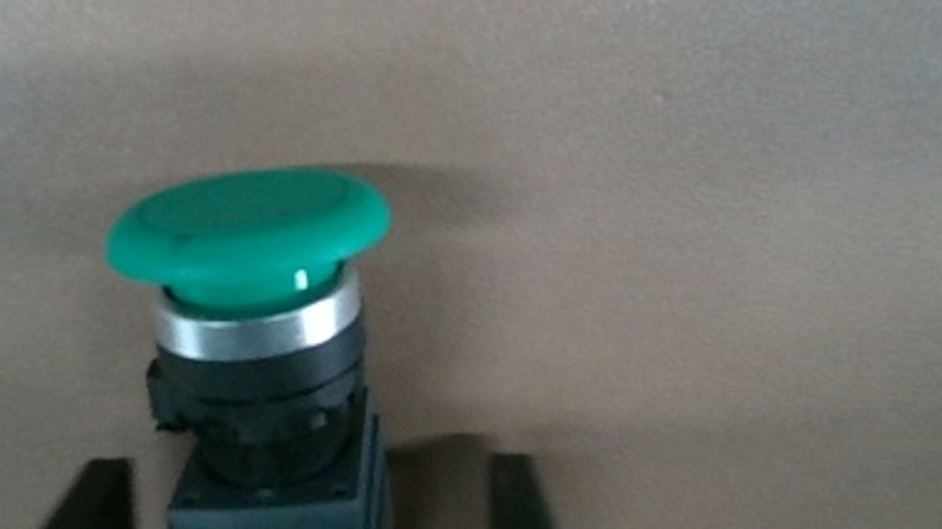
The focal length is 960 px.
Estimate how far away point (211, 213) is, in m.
0.14
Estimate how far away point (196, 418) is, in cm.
13.2
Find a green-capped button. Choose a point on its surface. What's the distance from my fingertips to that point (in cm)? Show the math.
Where the fingertips would meet: pixel (311, 504), depth ≈ 16.4 cm
Green-capped button: pixel (246, 243), depth ≈ 12.6 cm
Ahead = object depth − fingertip depth = 12.6 − 16.4 = -3.8 cm
Right of the fingertips ≈ -0.6 cm
Down from the fingertips ≈ -4.9 cm
Straight-line distance = √(ahead² + right² + down²) = √((-3.8)² + (-0.6)² + (-4.9)²) = 6.2 cm
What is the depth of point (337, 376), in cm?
13.3
